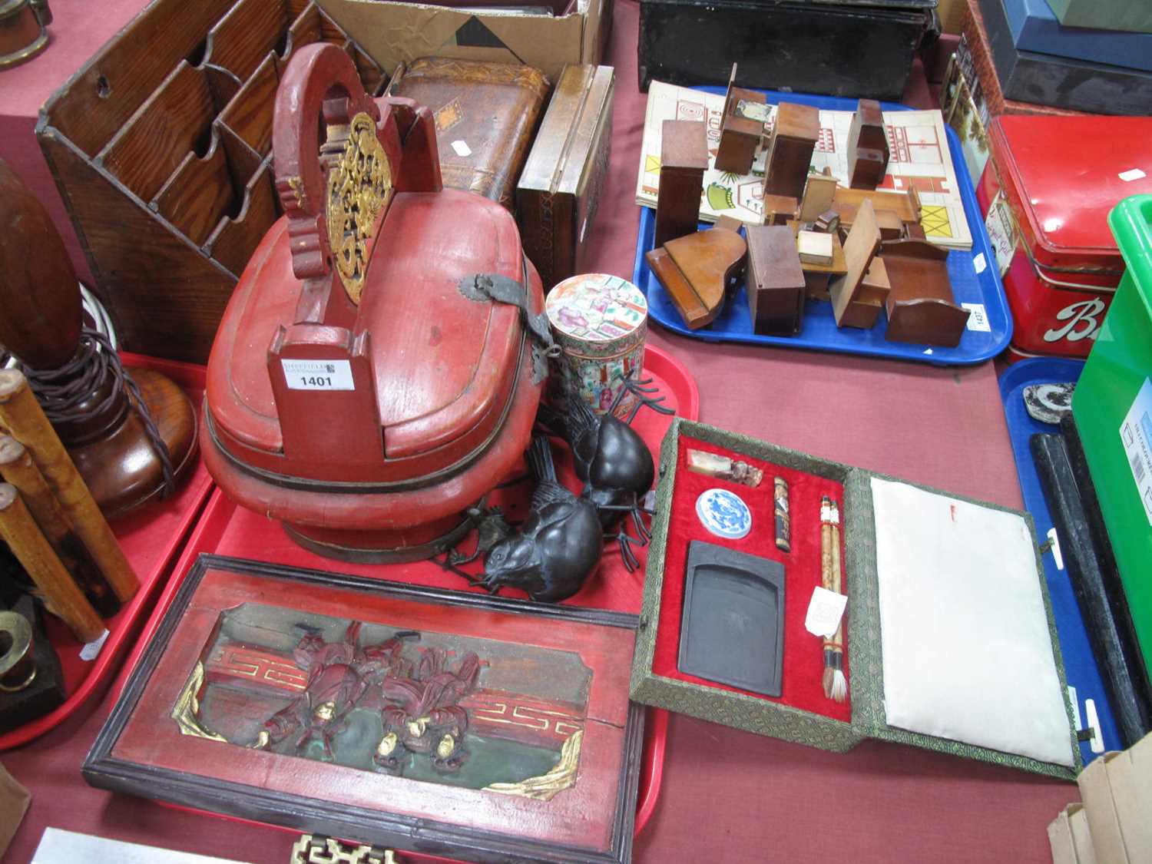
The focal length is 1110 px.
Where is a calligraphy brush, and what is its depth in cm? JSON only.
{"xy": [838, 642], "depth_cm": 75.6}
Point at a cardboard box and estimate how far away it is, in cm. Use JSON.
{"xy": [859, 622], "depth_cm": 75.3}
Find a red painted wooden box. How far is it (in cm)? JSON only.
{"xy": [371, 333], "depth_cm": 73.8}
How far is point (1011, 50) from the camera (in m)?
1.116
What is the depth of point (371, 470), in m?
0.707
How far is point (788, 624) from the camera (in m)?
0.763
